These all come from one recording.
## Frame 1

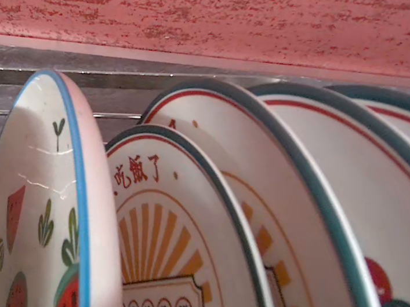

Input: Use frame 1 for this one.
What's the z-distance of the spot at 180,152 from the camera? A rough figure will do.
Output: roughly 17cm
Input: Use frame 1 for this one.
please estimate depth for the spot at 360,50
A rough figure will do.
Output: roughly 49cm
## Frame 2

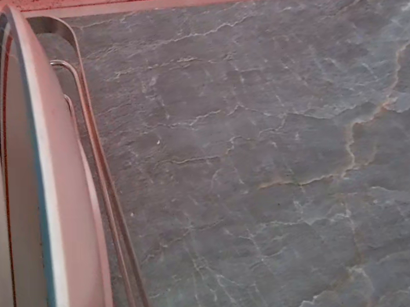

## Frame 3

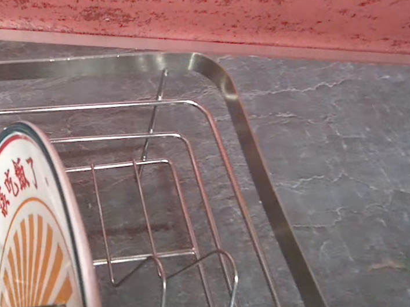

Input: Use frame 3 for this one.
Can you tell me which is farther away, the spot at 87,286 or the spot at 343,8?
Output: the spot at 343,8
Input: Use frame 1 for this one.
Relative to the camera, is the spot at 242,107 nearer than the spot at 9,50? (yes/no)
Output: yes
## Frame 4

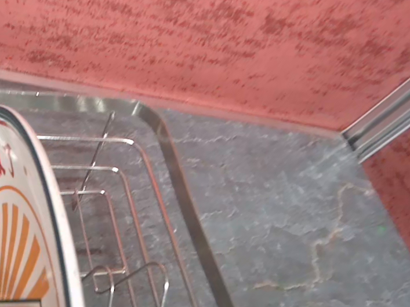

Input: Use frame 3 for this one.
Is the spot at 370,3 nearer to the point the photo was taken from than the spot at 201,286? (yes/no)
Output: no
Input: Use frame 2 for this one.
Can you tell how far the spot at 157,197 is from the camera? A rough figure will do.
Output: roughly 31cm
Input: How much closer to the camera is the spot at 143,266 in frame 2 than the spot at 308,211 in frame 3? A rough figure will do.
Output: 7cm
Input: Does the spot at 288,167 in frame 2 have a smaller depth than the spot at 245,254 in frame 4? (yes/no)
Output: yes
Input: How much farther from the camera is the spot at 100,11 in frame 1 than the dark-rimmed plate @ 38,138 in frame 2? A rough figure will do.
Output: 30cm
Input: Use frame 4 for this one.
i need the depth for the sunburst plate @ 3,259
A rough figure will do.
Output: roughly 14cm
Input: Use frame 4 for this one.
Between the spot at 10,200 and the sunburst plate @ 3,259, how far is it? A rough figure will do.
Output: roughly 2cm
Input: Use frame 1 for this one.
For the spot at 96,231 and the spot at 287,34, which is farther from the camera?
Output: the spot at 287,34
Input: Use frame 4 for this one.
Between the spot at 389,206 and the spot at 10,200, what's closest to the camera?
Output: the spot at 10,200
